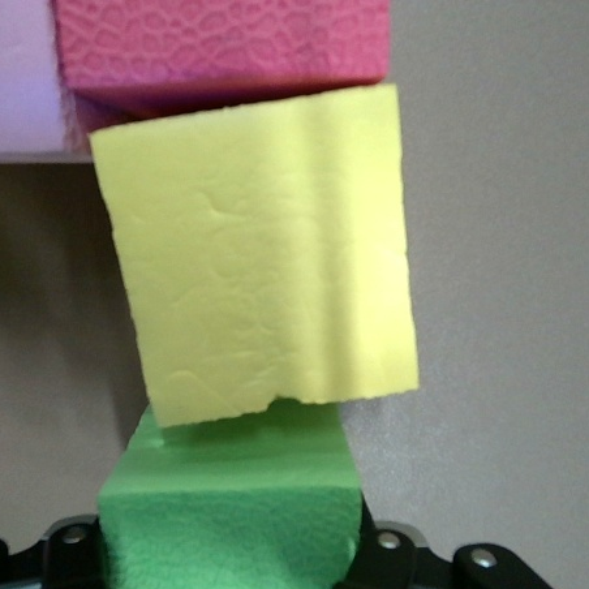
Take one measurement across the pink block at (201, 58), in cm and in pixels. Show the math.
True size ≈ 6.0 cm
Edges: (61, 58), (387, 58)
Size in pixels = 387 - 61 = 326 px
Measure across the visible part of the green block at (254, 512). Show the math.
True size ≈ 5.8 cm
Edges: (100, 512), (360, 512)
Size in pixels = 360 - 100 = 260 px
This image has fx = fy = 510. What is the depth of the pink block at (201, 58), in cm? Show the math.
Distance from the camera = focal length * true size / size in pixels = 510 * 6.0 / 326 = 9.4 cm
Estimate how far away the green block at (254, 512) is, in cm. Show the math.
Distance from the camera = focal length * true size / size in pixels = 510 * 5.8 / 260 = 11.4 cm
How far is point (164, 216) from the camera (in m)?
0.099
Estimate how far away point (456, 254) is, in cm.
15.9
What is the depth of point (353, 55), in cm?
9.1
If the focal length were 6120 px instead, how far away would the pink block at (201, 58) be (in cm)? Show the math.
Distance from the camera = focal length * true size / size in pixels = 6120 * 6.0 / 326 = 112.6 cm
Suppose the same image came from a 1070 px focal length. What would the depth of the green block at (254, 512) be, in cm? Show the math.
Distance from the camera = focal length * true size / size in pixels = 1070 * 5.8 / 260 = 23.9 cm
